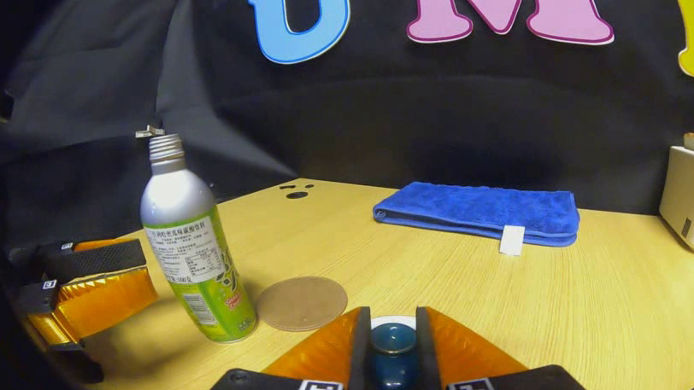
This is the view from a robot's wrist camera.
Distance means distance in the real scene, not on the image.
Between the spot at <461, 33> and the spot at <345, 43>, what's the distance? No need to be exact. Reply in plain English.
That's roughly 259 mm.

Between the spot at <560, 323> and the spot at <545, 229>, what's the distance? No need to be exact. Reply in plain English.
That's roughly 208 mm.

Between the spot at <334, 360> and the spot at <340, 21>, what's the distance? No need to be exact. Reply in plain English.
That's roughly 659 mm.

